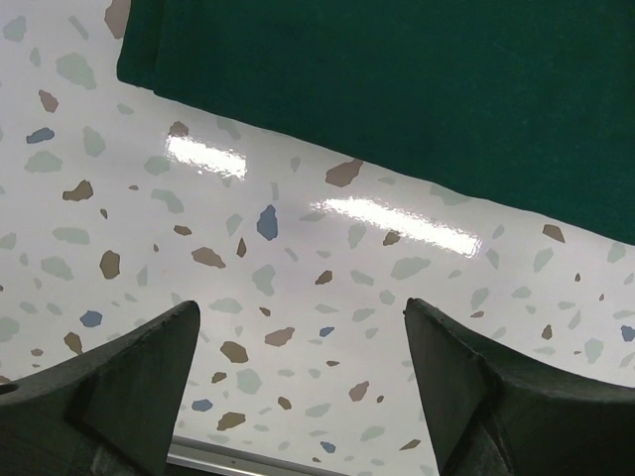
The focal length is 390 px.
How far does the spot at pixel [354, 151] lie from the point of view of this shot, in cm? 20.9 cm
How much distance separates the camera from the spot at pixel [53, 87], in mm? 196 mm
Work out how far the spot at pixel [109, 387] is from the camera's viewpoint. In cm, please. 8.3 cm
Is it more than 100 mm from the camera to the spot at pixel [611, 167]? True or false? True
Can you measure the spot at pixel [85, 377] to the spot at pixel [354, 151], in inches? 6.5 in
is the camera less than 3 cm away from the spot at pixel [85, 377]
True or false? False
